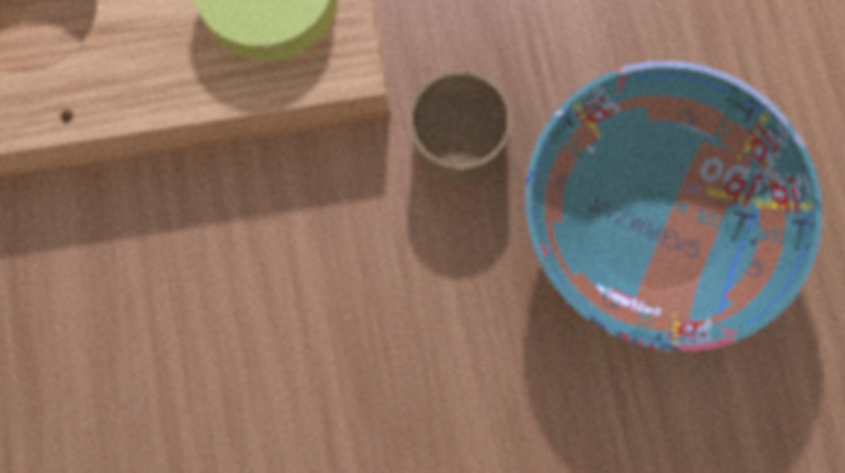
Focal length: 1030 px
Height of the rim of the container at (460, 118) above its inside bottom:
1.9 centimetres
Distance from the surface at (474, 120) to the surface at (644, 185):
6.3 centimetres
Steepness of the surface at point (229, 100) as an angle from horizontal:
0 deg
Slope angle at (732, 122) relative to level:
55 deg
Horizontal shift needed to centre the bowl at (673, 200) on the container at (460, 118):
7.4 centimetres
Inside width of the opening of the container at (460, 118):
3.2 centimetres
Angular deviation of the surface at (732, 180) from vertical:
48 deg
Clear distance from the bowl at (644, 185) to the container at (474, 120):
1.2 centimetres
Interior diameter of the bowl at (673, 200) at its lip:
9.0 centimetres
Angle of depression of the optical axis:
79 deg
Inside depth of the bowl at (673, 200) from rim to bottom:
3.0 centimetres
